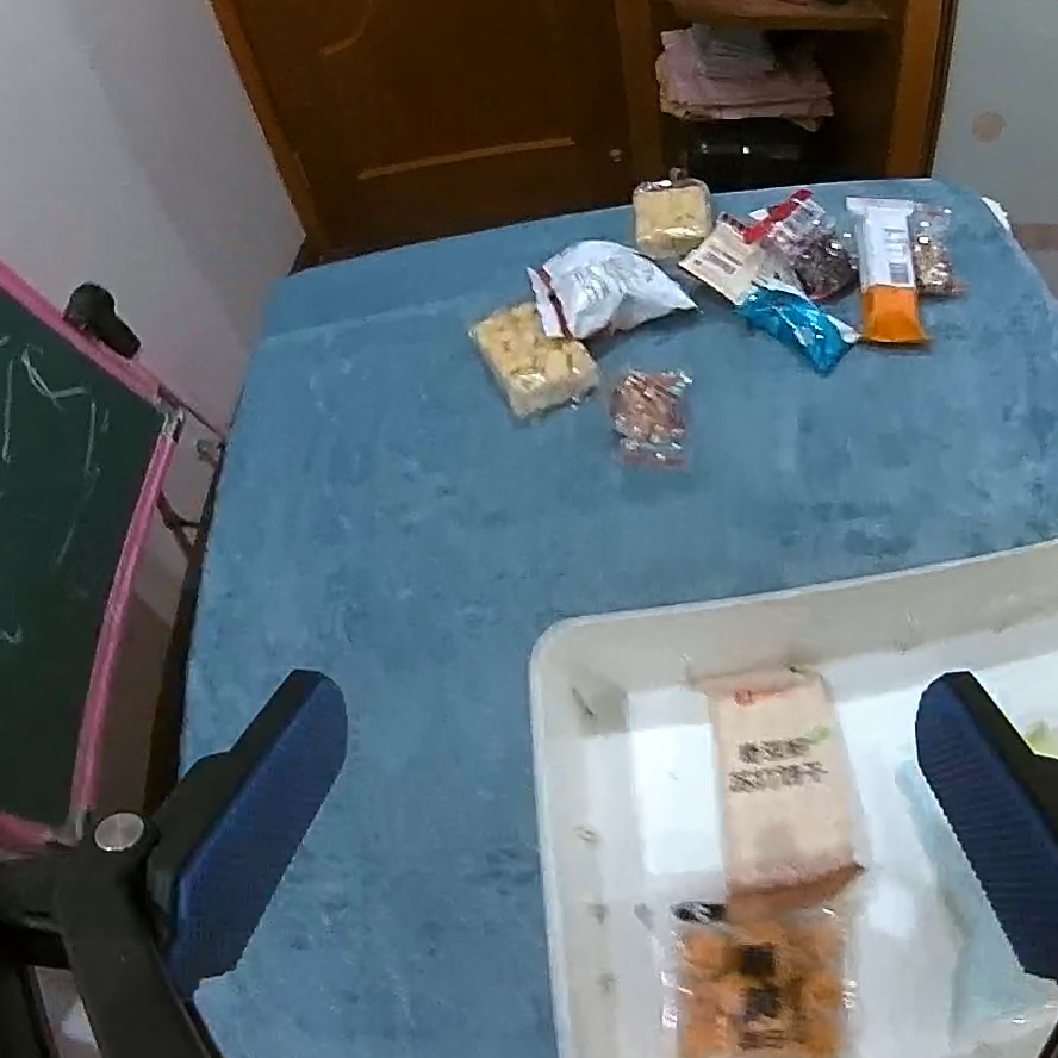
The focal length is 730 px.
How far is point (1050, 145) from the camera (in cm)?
90.8
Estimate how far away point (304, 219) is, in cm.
166.6
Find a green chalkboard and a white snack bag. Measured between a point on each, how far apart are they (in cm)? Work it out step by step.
Green chalkboard: at (2, 527), depth: about 49.4 cm
White snack bag: at (598, 285), depth: about 49.6 cm
Offset in the image plane: about 58.3 cm
Depth offset = 49.6 - 49.4 = 0.2 cm
Total distance = sqrt(offset in the image plane^2 + depth offset^2) = sqrt(58.3^2 + 0.2^2) = 58.3 cm
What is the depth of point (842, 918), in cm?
27.3
